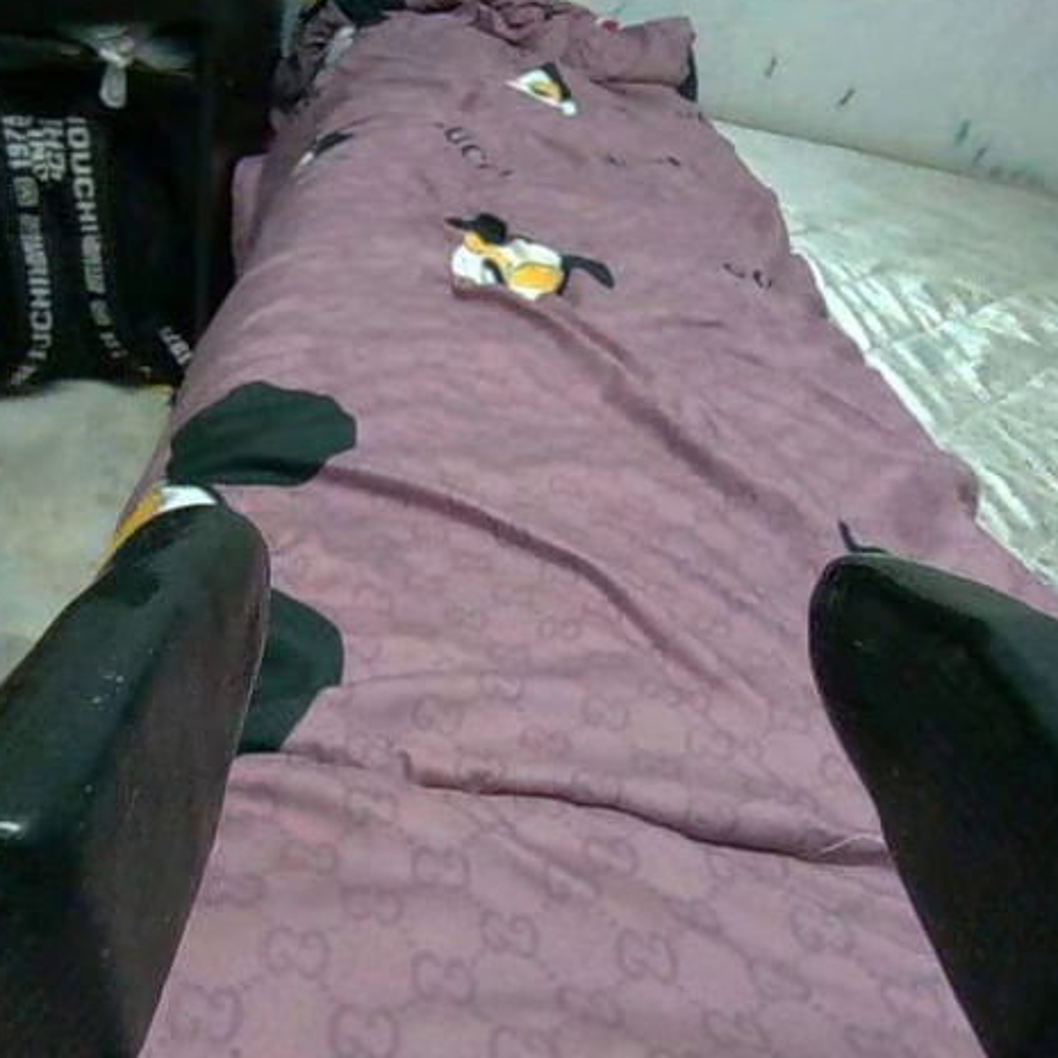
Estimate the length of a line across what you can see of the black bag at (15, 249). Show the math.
Real span ~ 33.8 cm
Edges: (15, 71), (15, 392)
Span in pixels = 392 - 71 = 321 px
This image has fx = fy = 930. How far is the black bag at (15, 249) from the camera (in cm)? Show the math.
Distance = focal length * real span / span in pixels = 930 * 33.8 / 321 = 97.9 cm
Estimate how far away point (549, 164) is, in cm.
83.7
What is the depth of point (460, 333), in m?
0.535
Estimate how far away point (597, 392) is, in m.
0.508
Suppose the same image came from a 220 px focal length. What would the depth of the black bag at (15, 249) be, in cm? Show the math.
Distance = focal length * real span / span in pixels = 220 * 33.8 / 321 = 23.2 cm
